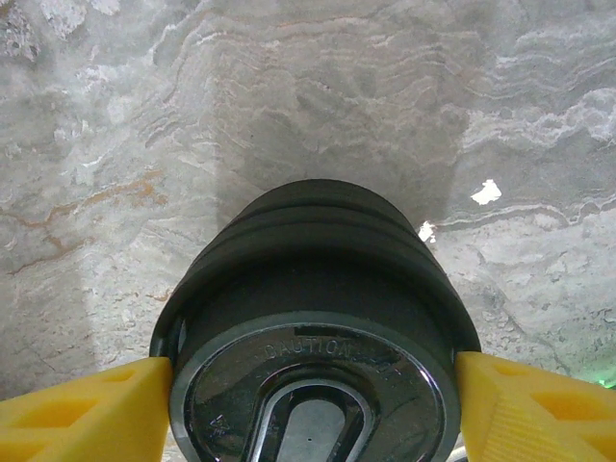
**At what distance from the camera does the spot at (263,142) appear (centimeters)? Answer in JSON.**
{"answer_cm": 14.5}

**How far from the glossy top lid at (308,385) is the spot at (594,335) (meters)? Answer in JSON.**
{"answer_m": 0.150}

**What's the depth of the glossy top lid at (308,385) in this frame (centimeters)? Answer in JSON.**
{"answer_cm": 8.2}

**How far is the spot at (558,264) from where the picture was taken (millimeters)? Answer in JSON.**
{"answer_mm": 154}

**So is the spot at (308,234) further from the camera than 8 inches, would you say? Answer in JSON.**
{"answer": false}

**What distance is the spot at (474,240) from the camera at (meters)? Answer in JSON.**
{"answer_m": 0.153}

